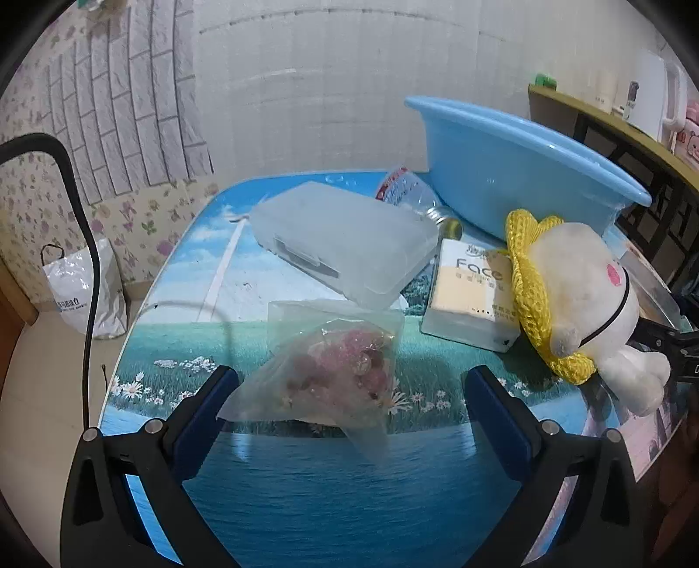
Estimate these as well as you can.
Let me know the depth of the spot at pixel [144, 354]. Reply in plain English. The spot at pixel [144, 354] appears at a camera distance of 12 cm.
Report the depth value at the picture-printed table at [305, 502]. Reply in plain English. The picture-printed table at [305, 502] lies at roughly 8 cm from the camera.
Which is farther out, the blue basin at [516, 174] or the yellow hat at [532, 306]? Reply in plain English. Of the blue basin at [516, 174] and the yellow hat at [532, 306], the more distant from the viewpoint is the blue basin.
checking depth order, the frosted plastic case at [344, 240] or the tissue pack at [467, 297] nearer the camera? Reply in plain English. Depth-wise, of the frosted plastic case at [344, 240] and the tissue pack at [467, 297], the nearer is the tissue pack.
